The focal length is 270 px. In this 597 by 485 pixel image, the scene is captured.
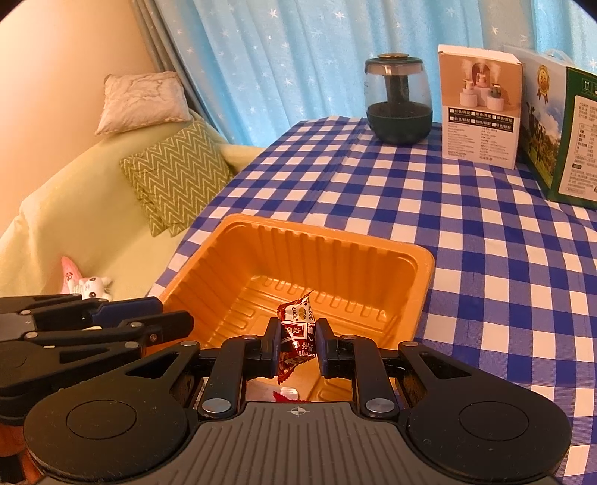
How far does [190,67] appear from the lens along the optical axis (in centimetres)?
100.9

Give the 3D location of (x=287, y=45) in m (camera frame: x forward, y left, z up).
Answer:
(0.709, 0.033, 0.688)

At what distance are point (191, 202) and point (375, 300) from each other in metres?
0.99

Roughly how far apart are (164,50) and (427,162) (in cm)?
141.4

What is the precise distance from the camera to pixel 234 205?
43.4cm

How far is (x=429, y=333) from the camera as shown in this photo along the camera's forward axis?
8.74 inches

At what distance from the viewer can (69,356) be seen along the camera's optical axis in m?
0.08

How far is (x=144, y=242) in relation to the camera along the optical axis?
1.08m

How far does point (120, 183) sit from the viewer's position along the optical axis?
0.99 meters

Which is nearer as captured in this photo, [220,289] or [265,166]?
[220,289]

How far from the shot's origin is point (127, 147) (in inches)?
38.09

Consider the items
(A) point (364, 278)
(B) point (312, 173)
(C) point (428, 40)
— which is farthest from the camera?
(C) point (428, 40)

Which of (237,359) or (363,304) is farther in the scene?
(363,304)

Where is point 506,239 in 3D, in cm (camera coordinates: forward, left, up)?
(25.9, -24.4, 2.2)

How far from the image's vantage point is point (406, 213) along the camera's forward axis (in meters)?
0.33

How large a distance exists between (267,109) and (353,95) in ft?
1.37

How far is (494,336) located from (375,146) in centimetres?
39.3

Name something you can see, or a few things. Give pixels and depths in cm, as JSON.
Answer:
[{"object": "red-wrapped candy", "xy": [297, 330], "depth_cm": 13.4}]
